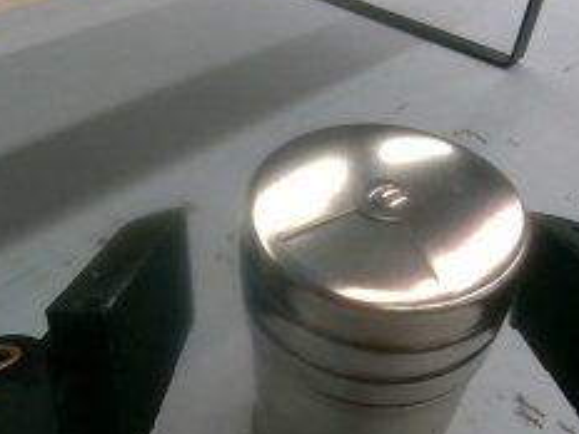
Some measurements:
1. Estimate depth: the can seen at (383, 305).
63 mm
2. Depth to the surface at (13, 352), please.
69 mm
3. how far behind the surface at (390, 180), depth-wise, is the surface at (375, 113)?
164 mm
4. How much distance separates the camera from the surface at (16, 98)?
245 mm
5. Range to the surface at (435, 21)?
324 mm
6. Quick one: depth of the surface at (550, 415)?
136 mm
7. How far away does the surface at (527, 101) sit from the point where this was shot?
256 mm
